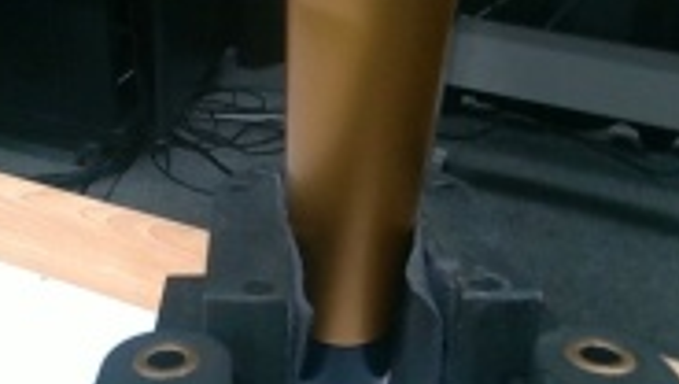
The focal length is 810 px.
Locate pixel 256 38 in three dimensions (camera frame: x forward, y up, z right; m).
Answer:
(2.119, 0.407, -0.225)

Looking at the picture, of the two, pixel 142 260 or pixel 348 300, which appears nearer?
pixel 348 300

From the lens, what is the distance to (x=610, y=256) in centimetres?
166.2

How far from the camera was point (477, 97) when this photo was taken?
2086 millimetres

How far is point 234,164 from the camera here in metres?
1.77

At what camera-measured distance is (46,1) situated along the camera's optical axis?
1.51m

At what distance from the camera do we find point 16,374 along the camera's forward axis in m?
0.34

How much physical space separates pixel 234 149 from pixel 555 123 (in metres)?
0.82

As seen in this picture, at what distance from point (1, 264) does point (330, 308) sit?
0.36 metres

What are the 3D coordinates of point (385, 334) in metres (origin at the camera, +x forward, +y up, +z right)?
(0.096, -0.017, 0.005)

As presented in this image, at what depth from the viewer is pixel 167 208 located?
1.59m

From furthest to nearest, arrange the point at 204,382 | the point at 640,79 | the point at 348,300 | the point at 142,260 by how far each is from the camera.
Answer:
1. the point at 640,79
2. the point at 142,260
3. the point at 348,300
4. the point at 204,382

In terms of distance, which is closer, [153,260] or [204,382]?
[204,382]

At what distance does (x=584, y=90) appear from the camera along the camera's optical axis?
165.3 centimetres

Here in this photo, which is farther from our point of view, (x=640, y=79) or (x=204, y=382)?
(x=640, y=79)

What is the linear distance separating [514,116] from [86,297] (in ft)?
5.93

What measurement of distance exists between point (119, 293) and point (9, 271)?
59 mm

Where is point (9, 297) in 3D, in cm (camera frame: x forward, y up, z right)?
(38.4, -5.2, -16.4)

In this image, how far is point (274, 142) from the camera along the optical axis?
1873mm

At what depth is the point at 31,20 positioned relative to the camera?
1.52 metres

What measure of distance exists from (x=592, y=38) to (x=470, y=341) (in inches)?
66.01

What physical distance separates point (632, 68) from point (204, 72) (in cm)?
96.7

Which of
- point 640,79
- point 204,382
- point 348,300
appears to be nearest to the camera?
point 204,382
